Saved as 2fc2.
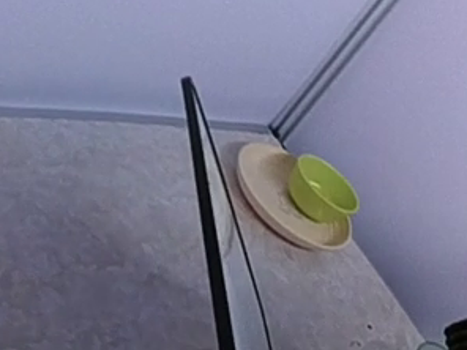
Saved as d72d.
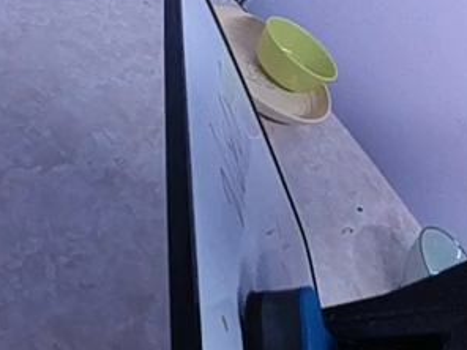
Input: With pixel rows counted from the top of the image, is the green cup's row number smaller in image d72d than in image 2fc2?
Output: Yes.
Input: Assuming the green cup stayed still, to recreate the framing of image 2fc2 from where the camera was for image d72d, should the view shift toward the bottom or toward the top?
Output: Toward the top.
